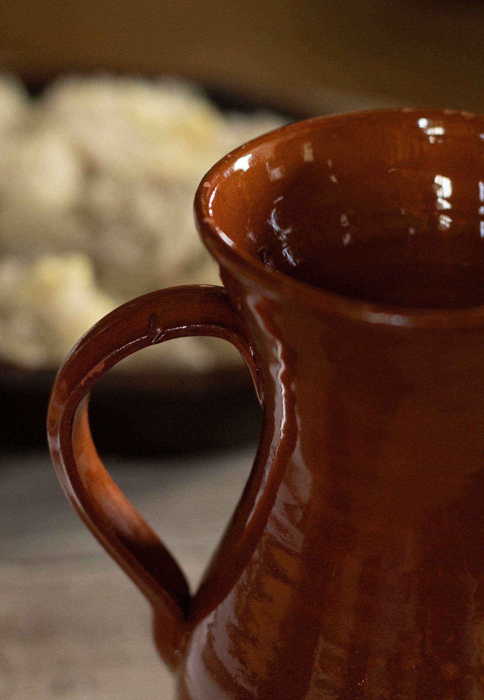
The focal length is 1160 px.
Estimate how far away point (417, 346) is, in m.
0.255
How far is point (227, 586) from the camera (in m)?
0.321
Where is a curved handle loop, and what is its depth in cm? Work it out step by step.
Position in the image: (86, 461)
Edges: (143, 296), (168, 663)
Apparent span = sqrt((168 - 143)**2 + (663 - 296)**2) = 368 px
Actual span ~ 10.5 cm
Distance = focal length * actual span / apparent span = 1160 * 10.5 / 368 = 33.1 cm
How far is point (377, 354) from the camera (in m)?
0.260
